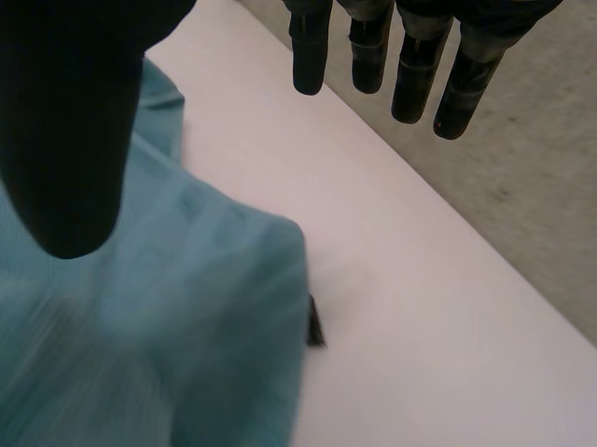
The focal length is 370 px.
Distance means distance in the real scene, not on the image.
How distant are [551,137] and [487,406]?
400 millimetres

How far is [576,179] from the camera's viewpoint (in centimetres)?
53.7

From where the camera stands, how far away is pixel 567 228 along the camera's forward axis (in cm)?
55.5

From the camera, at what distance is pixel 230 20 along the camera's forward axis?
0.767 m

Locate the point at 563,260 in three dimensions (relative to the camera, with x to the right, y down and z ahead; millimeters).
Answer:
(418, 62, 567)

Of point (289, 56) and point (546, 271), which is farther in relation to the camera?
point (289, 56)

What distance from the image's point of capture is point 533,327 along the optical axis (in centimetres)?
52.6

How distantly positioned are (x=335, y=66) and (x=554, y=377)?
0.651 m

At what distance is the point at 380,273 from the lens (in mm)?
476

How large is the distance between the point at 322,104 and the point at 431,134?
0.677 feet

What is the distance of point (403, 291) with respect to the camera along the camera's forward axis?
47.3cm

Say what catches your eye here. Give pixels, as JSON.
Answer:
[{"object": "small black tag", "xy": [315, 329]}]

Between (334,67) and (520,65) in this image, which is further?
(334,67)

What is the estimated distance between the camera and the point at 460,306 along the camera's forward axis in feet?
1.617

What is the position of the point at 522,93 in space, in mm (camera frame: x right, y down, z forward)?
(350, -195, 559)

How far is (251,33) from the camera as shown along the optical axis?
769 mm

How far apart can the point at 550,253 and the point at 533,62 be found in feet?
0.967

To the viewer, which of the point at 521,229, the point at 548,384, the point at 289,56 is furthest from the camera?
the point at 289,56
